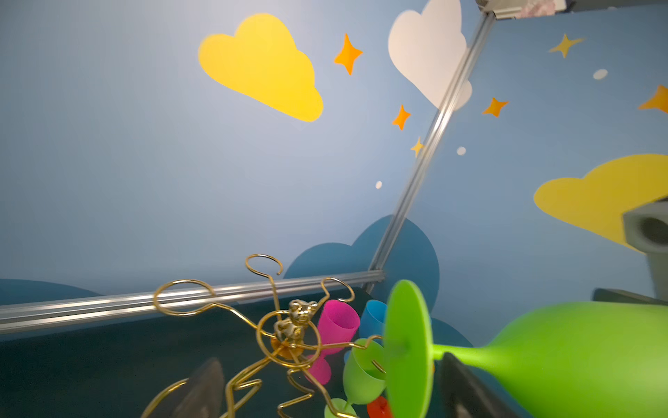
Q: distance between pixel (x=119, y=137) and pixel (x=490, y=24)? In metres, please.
0.964 metres.
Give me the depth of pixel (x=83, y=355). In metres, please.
0.407 metres.
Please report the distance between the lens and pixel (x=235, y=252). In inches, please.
22.7 inches.
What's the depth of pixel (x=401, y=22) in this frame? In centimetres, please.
54.8 centimetres.
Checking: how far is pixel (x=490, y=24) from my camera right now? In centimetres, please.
69.0 centimetres.
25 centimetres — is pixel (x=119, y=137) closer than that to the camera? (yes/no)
No.
